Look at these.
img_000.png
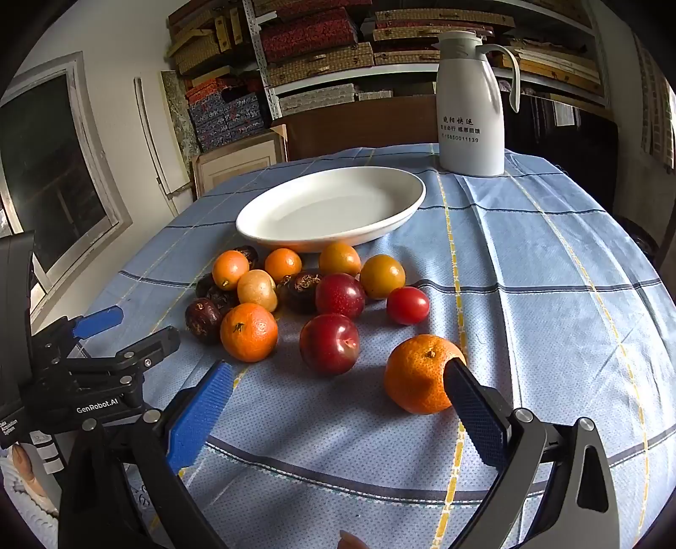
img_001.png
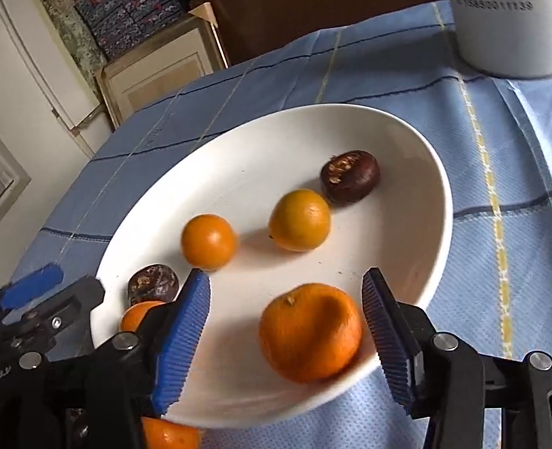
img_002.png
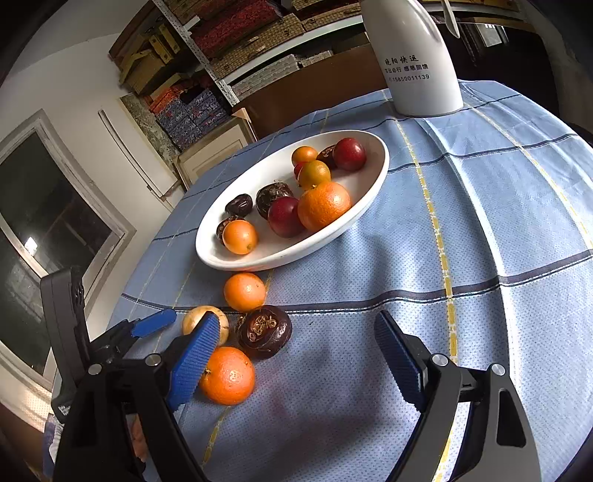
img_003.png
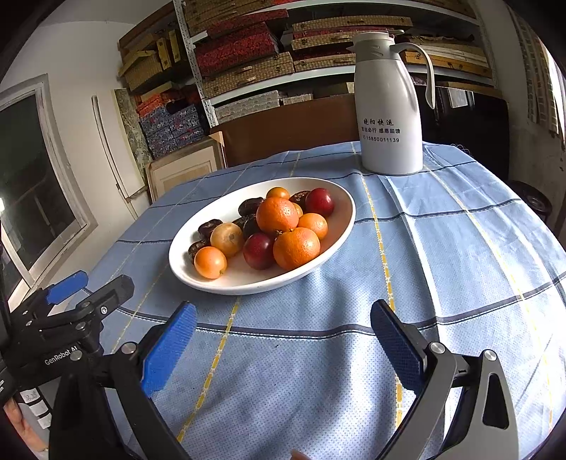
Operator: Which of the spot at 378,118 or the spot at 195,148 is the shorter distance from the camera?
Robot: spot at 378,118
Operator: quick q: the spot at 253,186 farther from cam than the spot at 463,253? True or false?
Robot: true
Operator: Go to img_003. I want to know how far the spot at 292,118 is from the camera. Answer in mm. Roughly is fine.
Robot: 1072
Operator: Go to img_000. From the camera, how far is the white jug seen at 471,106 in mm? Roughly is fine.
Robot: 331
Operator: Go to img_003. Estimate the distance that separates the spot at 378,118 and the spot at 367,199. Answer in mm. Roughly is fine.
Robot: 164
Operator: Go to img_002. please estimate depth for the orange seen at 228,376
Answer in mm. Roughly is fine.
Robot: 131
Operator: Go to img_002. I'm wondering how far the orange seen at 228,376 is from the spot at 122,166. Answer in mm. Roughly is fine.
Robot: 1533
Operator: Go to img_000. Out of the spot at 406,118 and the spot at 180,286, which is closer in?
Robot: spot at 180,286
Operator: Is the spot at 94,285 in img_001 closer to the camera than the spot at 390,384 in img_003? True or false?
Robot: false
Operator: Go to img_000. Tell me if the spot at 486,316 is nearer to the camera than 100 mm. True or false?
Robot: false
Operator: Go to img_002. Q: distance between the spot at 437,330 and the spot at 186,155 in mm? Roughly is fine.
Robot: 1623
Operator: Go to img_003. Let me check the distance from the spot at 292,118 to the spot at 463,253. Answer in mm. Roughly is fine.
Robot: 1133
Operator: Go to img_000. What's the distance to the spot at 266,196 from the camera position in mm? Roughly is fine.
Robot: 395
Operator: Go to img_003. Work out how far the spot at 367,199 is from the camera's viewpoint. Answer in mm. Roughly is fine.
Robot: 328
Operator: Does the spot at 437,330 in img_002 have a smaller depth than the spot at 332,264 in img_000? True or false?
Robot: true
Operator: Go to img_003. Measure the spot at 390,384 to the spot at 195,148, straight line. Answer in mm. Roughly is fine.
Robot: 1420
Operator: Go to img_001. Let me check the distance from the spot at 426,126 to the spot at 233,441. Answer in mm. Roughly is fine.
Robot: 265
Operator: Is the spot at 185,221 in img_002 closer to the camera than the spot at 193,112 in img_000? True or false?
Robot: true
